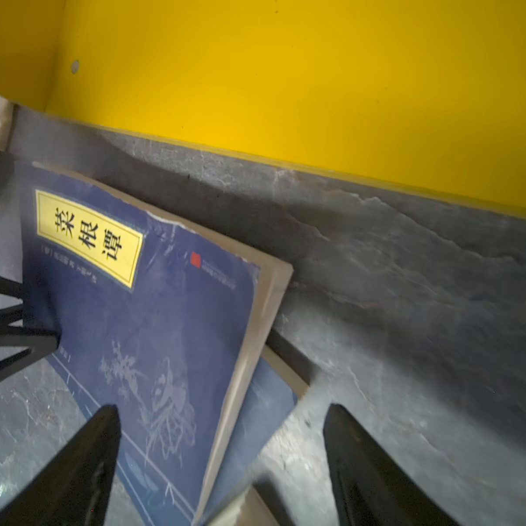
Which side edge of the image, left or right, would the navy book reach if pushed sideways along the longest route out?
right
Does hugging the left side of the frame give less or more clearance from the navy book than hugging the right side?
less
